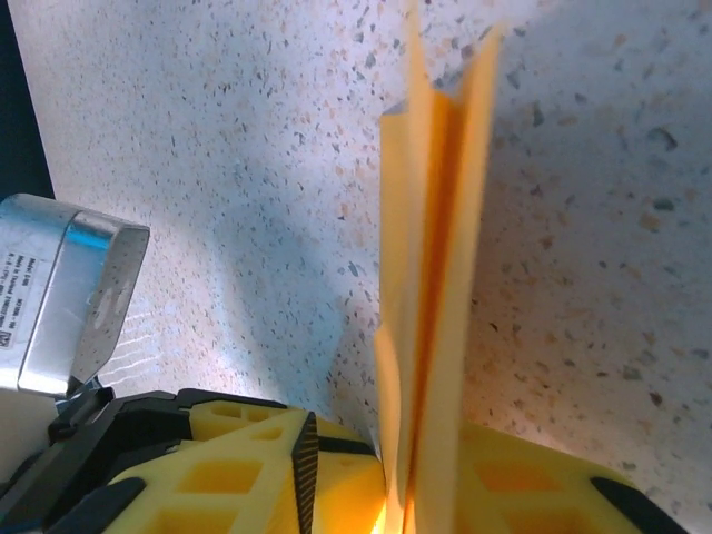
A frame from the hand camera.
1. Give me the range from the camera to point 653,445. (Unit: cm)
8.1 cm.
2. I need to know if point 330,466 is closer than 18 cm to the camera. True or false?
True.
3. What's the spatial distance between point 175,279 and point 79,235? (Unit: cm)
16.6 cm.
